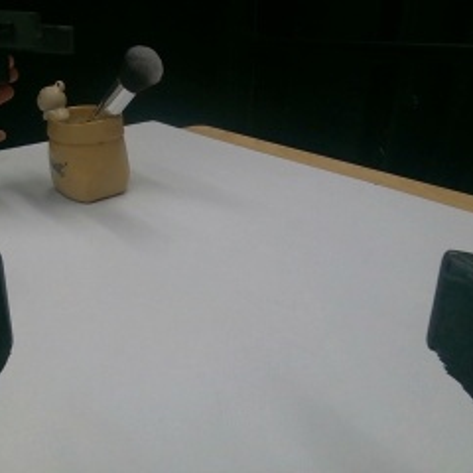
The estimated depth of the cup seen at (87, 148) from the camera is 389 mm.
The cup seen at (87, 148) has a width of 71 mm.
